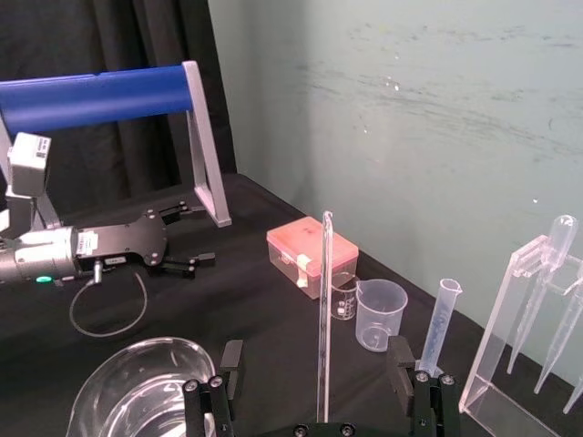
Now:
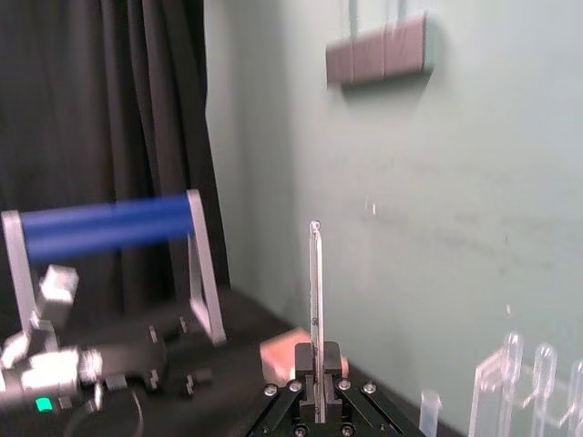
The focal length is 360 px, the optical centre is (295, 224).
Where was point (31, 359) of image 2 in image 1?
[22, 236]
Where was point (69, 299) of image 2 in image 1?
[42, 168]
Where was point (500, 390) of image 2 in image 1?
[535, 276]
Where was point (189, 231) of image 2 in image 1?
[187, 108]
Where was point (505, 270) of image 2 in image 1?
[540, 159]
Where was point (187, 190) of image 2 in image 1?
[183, 62]
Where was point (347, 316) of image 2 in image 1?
[357, 207]
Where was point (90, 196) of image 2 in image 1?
[79, 71]
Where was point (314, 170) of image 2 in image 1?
[330, 41]
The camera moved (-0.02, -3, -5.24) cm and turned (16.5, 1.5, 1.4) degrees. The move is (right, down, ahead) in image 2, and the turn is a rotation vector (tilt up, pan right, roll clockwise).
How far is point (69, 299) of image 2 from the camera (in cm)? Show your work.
In image 1: (42, 168)
Lens distortion: small
Without the rotation = (42, 168) rotated by (-16.5, -1.5, -1.4) degrees = (28, 279)
Disparity in x = 28 - 69 = -41 px
Pixels from centre = 28 - 295 = -267 px
Depth = (focal length * move right - pixels from centre * move ahead) / disparity = (360 * (-0.02) - (-267) * (-5.24)) / (-41) = (-7.2 - 1399.08) / (-41) = -1406.28 / (-41) = 34.3 cm
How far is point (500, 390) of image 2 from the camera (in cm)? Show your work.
In image 1: (535, 276)
Lens distortion: small
Without the rotation = (535, 276) rotated by (-16.5, -1.5, -1.4) degrees = (544, 381)
Disparity in x = 544 - 500 = 44 px
Pixels from centre = 544 - 295 = 249 px
Depth = (focal length * move right - pixels from centre * move ahead) / disparity = (360 * (-0.02) - 249 * (-5.24)) / 44 = (-7.2 - (-1304.76)) / 44 = 1297.56 / 44 = 29.5 cm
